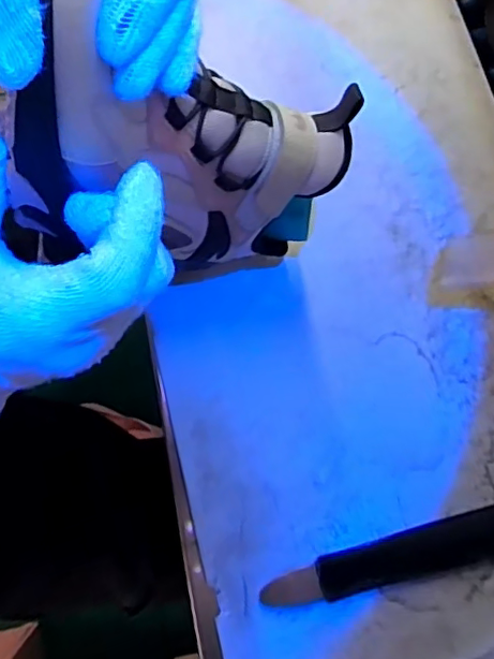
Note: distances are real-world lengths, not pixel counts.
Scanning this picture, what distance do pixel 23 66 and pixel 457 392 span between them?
35.0 cm

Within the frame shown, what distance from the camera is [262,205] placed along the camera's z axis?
33.2 cm

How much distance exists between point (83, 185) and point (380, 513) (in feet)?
0.945

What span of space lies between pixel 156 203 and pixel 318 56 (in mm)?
306

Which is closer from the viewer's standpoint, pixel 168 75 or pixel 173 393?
pixel 168 75

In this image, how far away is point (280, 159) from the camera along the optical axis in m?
0.311

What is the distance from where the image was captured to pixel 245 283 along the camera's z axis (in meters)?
0.431

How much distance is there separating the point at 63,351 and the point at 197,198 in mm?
115

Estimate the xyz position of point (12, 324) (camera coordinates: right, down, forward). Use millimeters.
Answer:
(-94, -2, 233)

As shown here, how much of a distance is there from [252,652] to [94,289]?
0.271 meters

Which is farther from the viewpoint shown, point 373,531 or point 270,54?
point 270,54

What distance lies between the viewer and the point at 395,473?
16.60 inches

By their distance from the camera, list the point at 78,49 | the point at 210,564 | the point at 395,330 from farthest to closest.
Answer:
the point at 395,330 → the point at 210,564 → the point at 78,49

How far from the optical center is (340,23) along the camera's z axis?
48.3 cm

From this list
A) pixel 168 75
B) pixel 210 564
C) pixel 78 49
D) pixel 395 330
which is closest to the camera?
pixel 78 49

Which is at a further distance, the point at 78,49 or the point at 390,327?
the point at 390,327

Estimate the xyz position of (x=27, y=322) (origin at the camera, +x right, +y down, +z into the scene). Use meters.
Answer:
(-0.088, -0.003, 0.233)

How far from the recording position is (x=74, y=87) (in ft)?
0.749

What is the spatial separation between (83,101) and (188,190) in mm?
85

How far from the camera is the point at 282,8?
18.76 inches

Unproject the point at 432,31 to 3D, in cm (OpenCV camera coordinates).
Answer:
(15.2, -24.5, 48.6)

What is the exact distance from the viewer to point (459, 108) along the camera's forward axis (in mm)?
474

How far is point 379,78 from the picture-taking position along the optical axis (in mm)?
469
